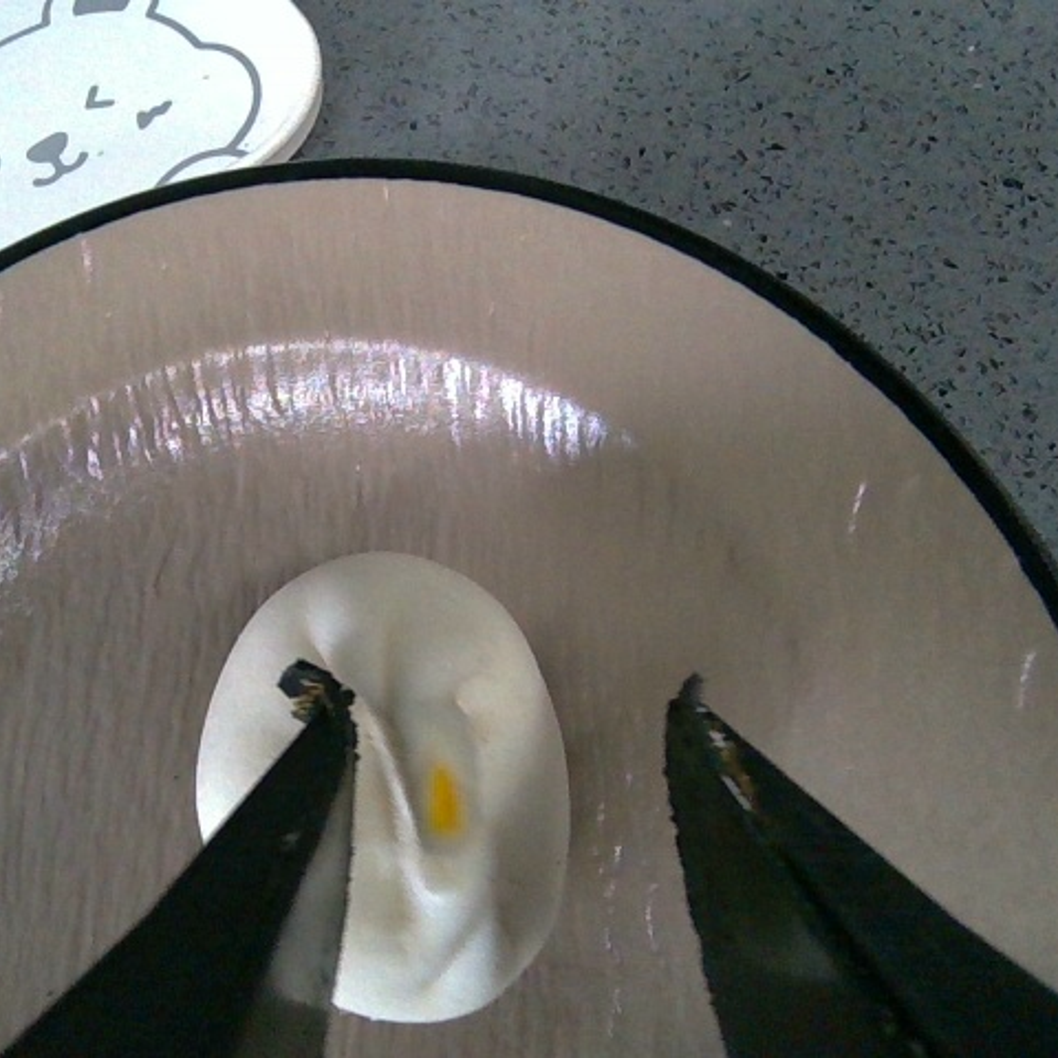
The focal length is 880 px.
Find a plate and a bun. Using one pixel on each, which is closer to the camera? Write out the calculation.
Plate: at (776, 552), depth ≈ 12.7 cm
Bun: at (386, 805), depth ≈ 10.7 cm
Comparison: 10.7 < 12.7
Closer to the camera: bun
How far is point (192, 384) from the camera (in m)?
0.15
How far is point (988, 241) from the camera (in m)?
0.18
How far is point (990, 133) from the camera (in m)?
0.19
